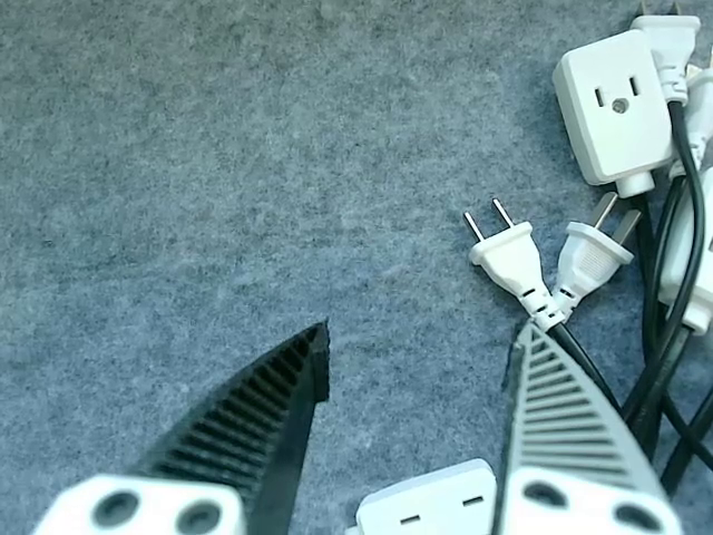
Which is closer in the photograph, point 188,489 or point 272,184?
point 188,489

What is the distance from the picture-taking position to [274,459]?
9.0cm

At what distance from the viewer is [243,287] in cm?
21.0

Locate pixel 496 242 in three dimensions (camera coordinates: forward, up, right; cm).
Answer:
(18.3, 0.9, 5.1)

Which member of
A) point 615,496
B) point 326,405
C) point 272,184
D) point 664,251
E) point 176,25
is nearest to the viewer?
point 615,496

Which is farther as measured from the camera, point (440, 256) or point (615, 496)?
point (440, 256)

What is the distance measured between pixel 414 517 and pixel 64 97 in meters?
0.243

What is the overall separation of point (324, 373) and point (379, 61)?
0.501 feet

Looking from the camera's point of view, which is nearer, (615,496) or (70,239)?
(615,496)

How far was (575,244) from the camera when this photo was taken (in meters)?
0.179

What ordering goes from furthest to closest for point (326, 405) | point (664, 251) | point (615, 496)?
point (326, 405) → point (664, 251) → point (615, 496)

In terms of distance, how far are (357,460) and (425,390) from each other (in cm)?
3.6

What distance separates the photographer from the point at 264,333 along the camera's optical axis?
20.5cm

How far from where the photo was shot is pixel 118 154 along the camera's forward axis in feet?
0.764

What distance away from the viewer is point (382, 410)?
0.191 meters

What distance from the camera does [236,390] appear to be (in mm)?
102

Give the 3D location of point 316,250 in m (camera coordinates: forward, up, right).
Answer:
(0.208, 0.007, -0.016)

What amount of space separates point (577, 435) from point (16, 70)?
0.296 m

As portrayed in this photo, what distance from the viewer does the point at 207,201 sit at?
22.1 centimetres

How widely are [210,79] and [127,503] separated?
0.202 metres

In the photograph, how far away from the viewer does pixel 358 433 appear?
0.627 feet

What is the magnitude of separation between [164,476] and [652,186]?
182 millimetres

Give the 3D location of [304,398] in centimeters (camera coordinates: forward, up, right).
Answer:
(11.0, -2.9, -1.1)
